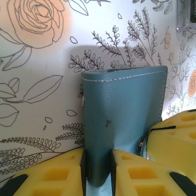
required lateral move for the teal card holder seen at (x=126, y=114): Right
